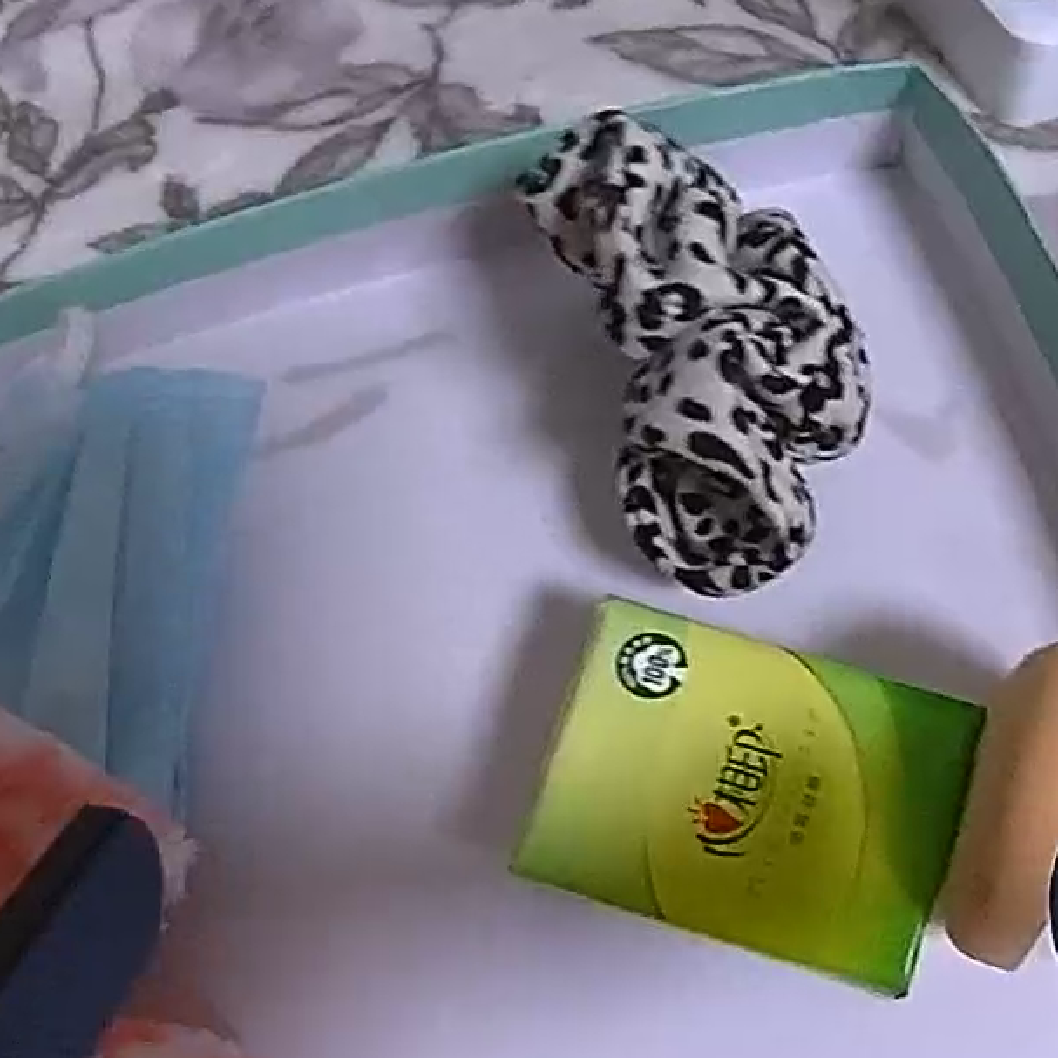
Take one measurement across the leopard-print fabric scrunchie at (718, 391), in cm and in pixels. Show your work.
Actual size ≈ 7.7 cm
Edges: (643, 120), (789, 569)
Size in the image = √((789 - 643)² + (569 - 120)²) = 472 px
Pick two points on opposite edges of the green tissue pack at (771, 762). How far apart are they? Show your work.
Actual size ≈ 4.6 cm
Edges: (713, 941), (807, 654)
Size in the image = √((807 - 713)² + (941 - 654)²) = 302 px
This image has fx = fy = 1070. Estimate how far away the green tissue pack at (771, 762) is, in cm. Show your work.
Distance from the camera = focal length · actual size / size in the image = 1070 · 4.6 / 302 = 16.3 cm
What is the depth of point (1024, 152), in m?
0.24
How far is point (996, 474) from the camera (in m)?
0.20
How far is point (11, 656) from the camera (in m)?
0.16
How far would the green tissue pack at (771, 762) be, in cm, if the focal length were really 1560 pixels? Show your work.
Distance from the camera = focal length · actual size / size in the image = 1560 · 4.6 / 302 = 23.8 cm
